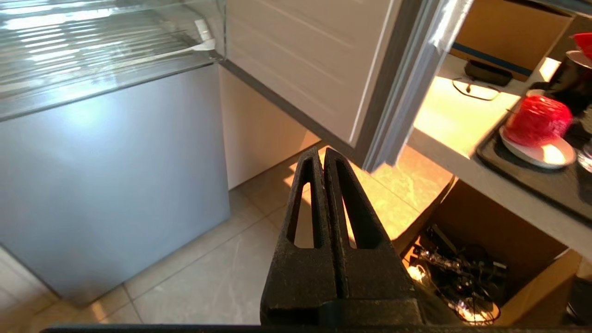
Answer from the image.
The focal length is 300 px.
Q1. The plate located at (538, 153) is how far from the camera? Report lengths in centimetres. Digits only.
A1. 45.4

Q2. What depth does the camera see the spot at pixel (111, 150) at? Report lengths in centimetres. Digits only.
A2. 73.8

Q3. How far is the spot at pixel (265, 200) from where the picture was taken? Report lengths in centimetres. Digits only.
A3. 139.2

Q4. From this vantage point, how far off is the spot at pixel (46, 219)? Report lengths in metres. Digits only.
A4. 0.725

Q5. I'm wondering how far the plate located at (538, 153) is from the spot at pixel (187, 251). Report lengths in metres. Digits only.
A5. 1.132

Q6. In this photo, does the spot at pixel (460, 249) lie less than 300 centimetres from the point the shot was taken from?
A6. yep

